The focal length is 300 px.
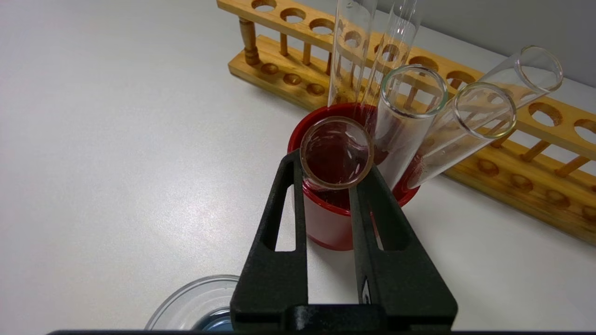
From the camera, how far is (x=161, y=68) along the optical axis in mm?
343

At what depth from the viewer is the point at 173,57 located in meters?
0.35

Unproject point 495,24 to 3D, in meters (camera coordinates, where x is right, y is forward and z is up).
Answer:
(0.236, 0.363, 0.177)

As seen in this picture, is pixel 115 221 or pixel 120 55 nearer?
pixel 115 221

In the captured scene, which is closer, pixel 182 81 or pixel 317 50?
pixel 182 81

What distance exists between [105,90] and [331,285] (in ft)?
1.00

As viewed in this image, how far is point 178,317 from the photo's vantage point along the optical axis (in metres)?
0.20

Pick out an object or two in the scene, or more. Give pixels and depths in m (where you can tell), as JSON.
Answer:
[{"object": "clear test tube", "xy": [336, 154]}, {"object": "dark red cup", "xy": [326, 223], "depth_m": 0.185}]

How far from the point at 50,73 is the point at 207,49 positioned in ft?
0.56

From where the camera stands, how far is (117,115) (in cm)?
30.4

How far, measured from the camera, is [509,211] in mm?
264

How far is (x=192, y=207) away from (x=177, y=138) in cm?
7.8

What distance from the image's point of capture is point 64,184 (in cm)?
26.0

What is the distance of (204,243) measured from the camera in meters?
0.24

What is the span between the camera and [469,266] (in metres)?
0.24

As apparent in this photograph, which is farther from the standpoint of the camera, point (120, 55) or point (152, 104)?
point (120, 55)

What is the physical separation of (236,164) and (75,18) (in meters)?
0.32

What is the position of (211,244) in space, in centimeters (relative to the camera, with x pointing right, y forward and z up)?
(-7.0, 23.8, -5.8)
